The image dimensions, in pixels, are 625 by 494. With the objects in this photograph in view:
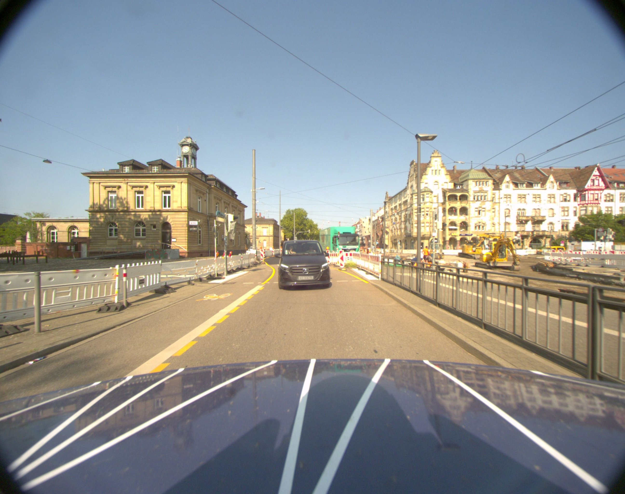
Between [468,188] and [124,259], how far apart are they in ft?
218

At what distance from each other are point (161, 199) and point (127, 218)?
468 cm

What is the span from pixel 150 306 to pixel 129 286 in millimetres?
814

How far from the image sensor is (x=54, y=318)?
15.8 feet

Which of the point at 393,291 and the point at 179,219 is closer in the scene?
the point at 393,291

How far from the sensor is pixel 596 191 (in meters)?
52.6

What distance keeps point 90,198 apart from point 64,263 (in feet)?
30.9

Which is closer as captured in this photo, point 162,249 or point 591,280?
point 591,280

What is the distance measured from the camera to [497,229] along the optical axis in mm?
53909

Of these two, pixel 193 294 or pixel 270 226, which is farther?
pixel 270 226

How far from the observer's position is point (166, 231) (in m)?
26.8

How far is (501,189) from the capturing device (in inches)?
2115

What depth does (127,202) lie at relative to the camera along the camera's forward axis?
87.8 ft

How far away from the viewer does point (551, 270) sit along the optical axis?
1632 centimetres

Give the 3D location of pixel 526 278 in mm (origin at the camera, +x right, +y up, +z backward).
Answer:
(13725, -1908, -14185)

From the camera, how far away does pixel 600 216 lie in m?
46.2

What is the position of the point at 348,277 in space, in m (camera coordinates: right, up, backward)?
(1.78, -1.44, -11.26)

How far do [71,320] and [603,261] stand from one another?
27.5 meters

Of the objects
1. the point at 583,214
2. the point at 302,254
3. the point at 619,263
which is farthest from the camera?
the point at 583,214

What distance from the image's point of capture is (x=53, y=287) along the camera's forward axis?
477 centimetres

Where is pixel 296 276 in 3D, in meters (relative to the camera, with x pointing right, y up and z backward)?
(-0.59, -0.91, -7.52)

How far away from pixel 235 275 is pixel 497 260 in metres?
23.0

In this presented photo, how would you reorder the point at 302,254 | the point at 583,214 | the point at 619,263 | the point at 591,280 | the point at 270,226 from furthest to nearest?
1. the point at 270,226
2. the point at 583,214
3. the point at 619,263
4. the point at 591,280
5. the point at 302,254
